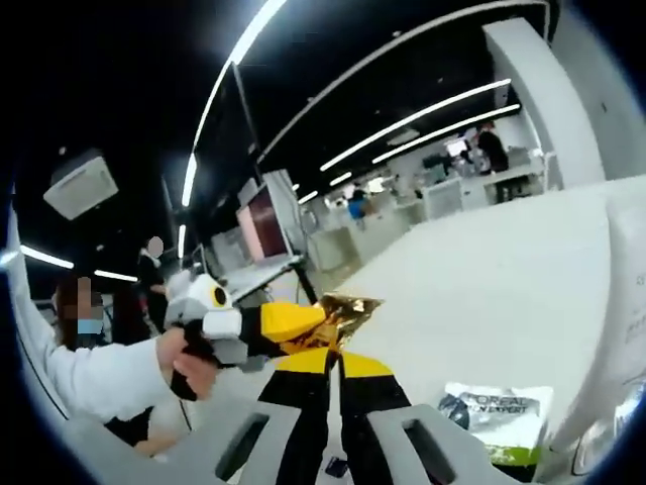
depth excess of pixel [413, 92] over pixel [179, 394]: 105 inches.
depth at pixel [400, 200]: 108 inches.
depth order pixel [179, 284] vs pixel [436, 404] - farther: Pixel [179, 284].
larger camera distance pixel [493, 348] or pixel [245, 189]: Pixel [245, 189].
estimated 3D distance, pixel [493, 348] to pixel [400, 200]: 109 inches.
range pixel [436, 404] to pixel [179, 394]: 10 inches.
